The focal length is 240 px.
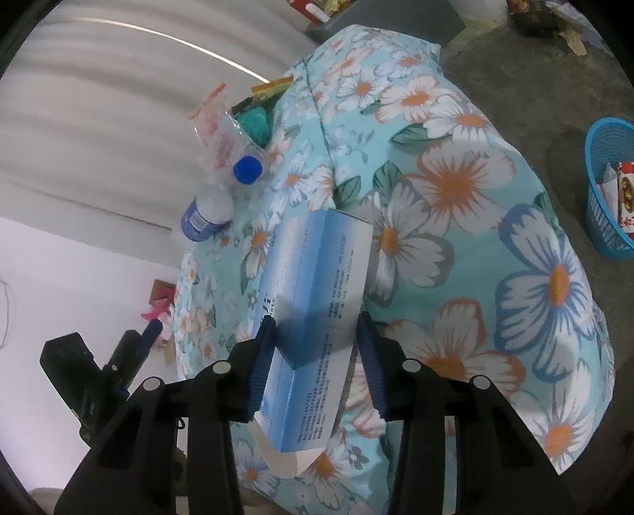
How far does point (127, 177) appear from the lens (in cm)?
99.1

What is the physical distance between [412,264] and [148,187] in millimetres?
1459

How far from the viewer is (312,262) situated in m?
0.117

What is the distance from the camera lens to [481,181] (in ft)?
0.326

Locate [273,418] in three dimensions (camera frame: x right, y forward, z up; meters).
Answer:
(-0.023, 0.111, -0.084)

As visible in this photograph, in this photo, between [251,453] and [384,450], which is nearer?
[384,450]

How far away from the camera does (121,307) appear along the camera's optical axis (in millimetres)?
1241

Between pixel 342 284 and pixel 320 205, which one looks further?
pixel 320 205

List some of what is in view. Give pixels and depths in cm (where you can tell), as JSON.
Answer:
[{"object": "blue plastic basket", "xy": [608, 190]}, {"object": "floral tablecloth", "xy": [455, 182], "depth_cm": 11.1}]

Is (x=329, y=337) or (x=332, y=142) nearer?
(x=329, y=337)

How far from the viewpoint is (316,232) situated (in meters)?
0.121

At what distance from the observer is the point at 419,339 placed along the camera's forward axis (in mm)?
109

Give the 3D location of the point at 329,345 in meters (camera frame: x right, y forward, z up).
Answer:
(0.007, 0.115, -0.041)

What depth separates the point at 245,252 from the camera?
25.9 centimetres

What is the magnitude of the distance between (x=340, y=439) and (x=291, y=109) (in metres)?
0.342

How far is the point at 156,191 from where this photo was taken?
3.724ft

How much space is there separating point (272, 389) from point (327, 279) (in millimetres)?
66

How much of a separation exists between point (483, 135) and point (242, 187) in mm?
311
